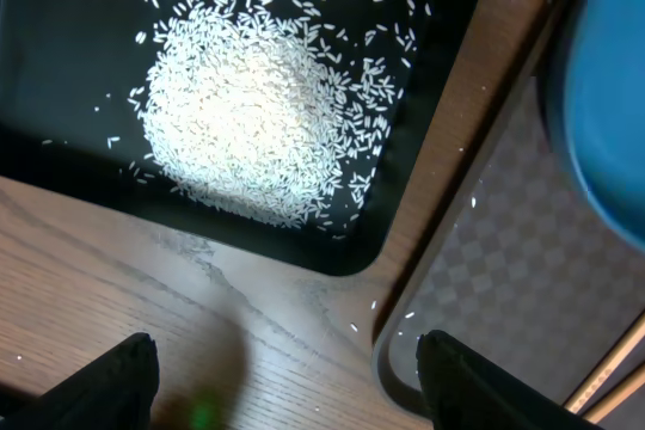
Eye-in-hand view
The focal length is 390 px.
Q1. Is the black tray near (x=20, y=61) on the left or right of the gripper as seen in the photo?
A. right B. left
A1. B

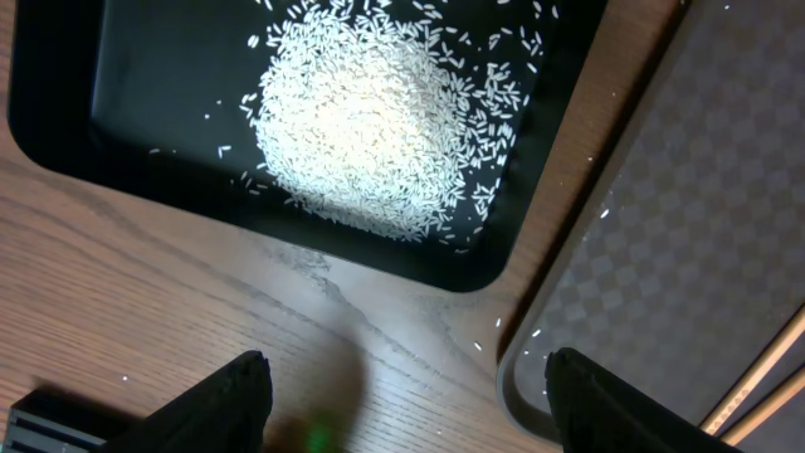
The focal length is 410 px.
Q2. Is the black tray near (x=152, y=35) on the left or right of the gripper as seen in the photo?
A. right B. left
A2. B

